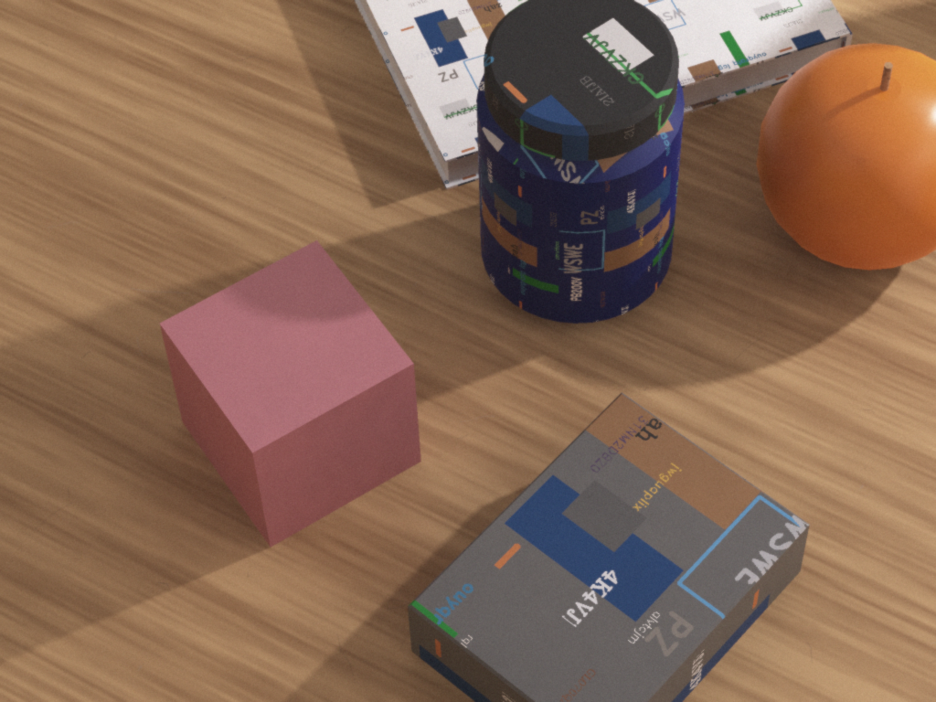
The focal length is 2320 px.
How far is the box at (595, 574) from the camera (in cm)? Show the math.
Real size: about 7.2 cm
Opposite edges: (513, 500), (706, 674)
Apparent size = sqrt((706 - 513)^2 + (674 - 500)^2) = 260 px
Distance from the camera = focal length * real size / apparent size = 2320 * 7.2 / 260 = 64.2 cm
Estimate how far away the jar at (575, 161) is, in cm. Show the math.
Real size: about 5.8 cm
Opposite edges: (478, 161), (679, 161)
Apparent size = 679 - 478 = 201 px
Distance from the camera = focal length * real size / apparent size = 2320 * 5.8 / 201 = 66.9 cm
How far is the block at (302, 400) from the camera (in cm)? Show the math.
Real size: about 7.3 cm
Opposite edges: (236, 284), (357, 496)
Apparent size = sqrt((357 - 236)^2 + (496 - 284)^2) = 244 px
Distance from the camera = focal length * real size / apparent size = 2320 * 7.3 / 244 = 69.4 cm
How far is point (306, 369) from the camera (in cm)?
64.7
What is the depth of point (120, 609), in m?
0.665
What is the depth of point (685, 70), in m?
0.755
